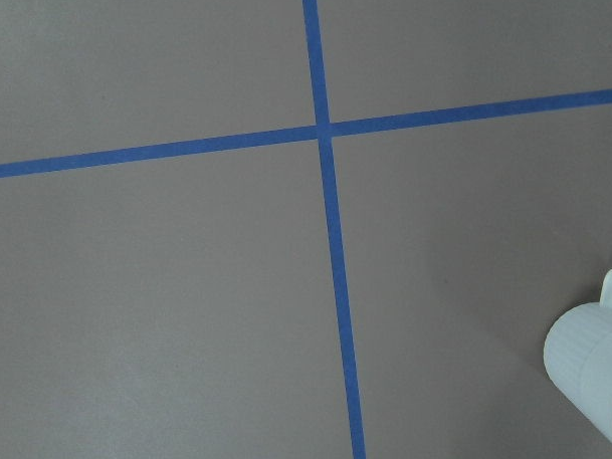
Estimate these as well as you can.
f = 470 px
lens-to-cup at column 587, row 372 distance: 290 millimeters.
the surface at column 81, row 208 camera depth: 348 millimeters.
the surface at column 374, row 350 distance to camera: 353 millimeters.
